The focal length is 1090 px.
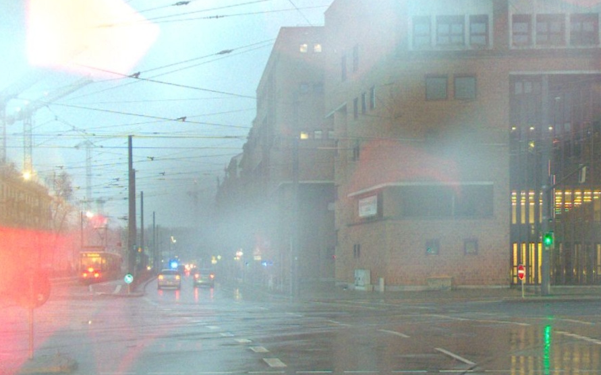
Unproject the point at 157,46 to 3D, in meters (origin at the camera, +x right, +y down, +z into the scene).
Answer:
(-1.68, -1.59, 13.34)

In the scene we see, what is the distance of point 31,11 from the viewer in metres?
13.1

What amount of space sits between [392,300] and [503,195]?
31.0 ft

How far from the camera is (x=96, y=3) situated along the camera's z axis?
13.2 m

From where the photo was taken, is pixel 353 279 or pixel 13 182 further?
pixel 353 279

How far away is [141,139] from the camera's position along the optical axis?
13398 mm

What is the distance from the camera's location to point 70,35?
1315 centimetres

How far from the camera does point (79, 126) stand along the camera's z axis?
43.6ft

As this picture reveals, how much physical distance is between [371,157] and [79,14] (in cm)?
6080

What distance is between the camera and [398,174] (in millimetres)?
68641

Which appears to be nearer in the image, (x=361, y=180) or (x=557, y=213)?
(x=557, y=213)

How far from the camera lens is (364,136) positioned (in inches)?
2979

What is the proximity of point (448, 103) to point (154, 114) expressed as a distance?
56.7 metres

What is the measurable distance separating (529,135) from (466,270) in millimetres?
8967

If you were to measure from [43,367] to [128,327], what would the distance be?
145ft

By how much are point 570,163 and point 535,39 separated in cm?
792

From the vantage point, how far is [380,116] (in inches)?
2772

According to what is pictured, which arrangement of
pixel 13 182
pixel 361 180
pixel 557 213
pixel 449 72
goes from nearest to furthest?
1. pixel 13 182
2. pixel 557 213
3. pixel 449 72
4. pixel 361 180

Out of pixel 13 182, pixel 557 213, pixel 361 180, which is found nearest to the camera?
pixel 13 182

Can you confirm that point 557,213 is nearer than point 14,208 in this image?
No

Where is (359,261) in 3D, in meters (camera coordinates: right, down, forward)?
(4.20, 4.96, 76.62)

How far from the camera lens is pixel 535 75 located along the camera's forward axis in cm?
6805

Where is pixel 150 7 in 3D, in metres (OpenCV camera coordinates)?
(-1.76, -2.04, 13.37)
